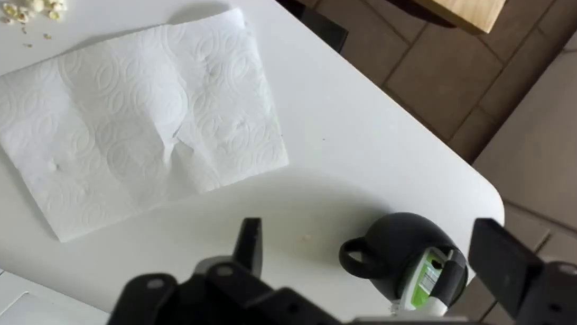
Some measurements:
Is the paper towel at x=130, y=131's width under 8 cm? No.
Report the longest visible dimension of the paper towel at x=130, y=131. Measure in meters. Approx. 0.275 m.
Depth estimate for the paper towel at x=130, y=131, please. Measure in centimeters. Approx. 40.9 cm.
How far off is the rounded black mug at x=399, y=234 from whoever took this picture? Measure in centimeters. Approx. 43.5 cm.
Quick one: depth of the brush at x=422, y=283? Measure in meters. Approx. 0.410 m.
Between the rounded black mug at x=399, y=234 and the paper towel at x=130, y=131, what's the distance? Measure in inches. Approx. 12.3 in.
